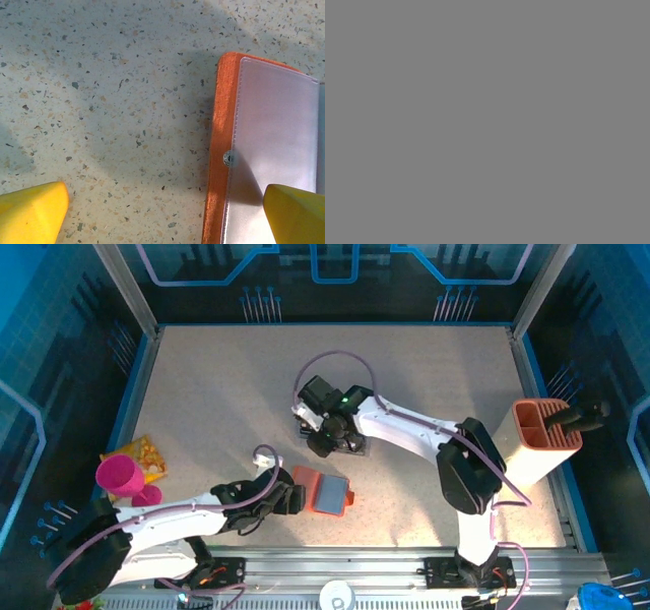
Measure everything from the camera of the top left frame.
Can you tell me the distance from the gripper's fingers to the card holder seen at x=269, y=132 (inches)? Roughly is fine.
2 inches in a straight line.
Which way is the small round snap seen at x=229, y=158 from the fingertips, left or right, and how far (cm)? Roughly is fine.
3 centimeters right, roughly.
